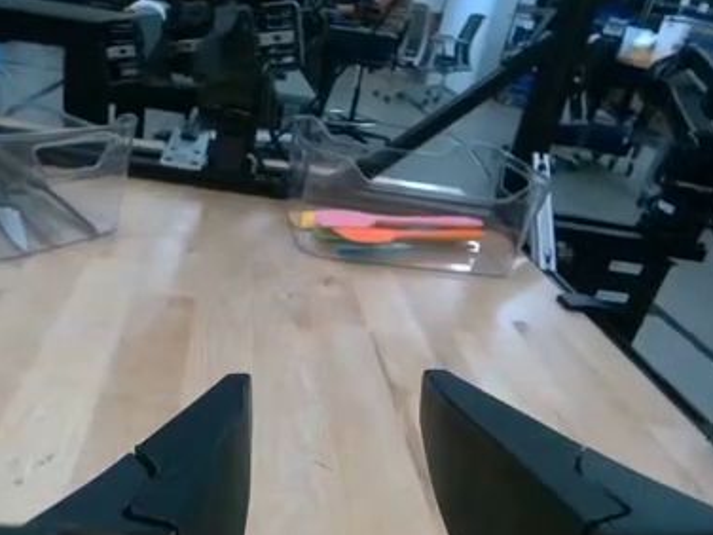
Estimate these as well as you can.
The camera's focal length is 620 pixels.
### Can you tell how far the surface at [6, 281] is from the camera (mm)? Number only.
439

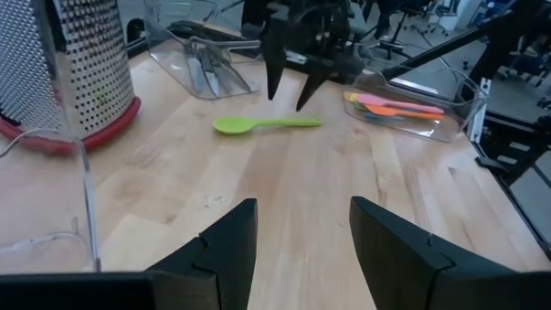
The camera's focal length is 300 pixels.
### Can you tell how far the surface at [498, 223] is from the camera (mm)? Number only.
426

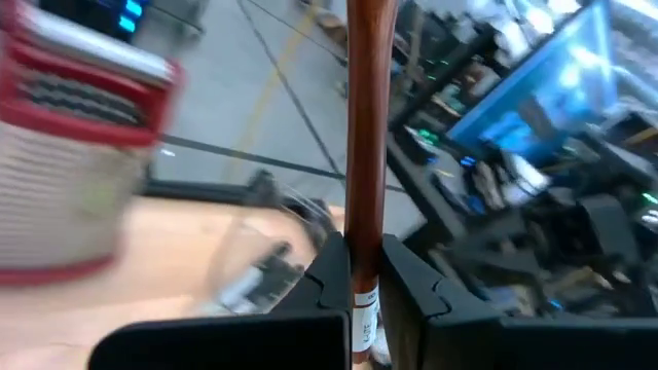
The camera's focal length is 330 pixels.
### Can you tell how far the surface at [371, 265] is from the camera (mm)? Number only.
99

